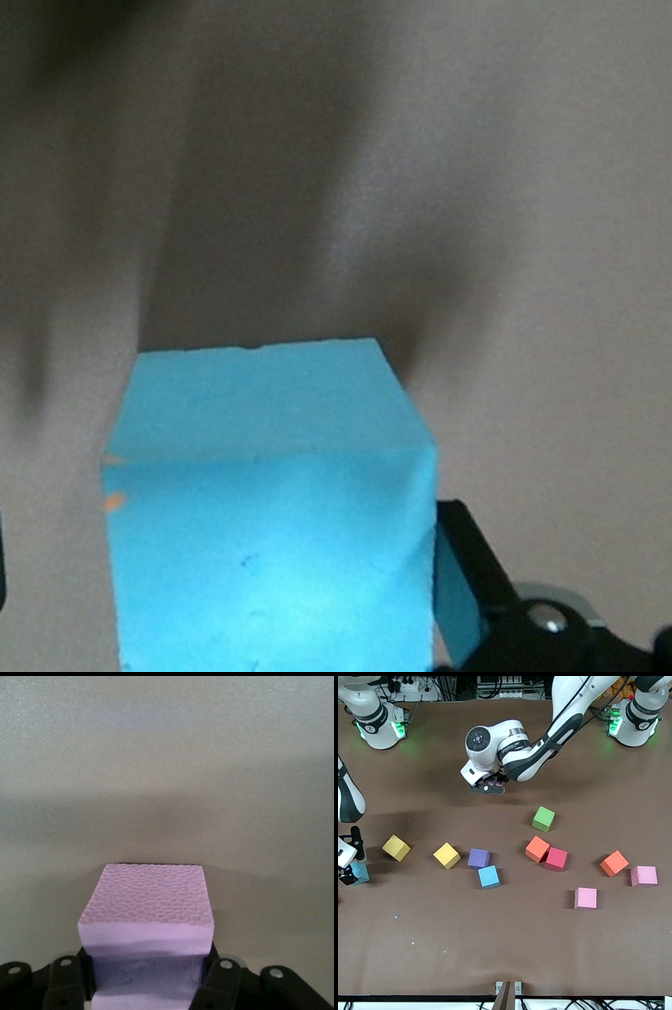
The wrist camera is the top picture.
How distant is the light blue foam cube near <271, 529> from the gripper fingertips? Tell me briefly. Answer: approx 1.5 inches
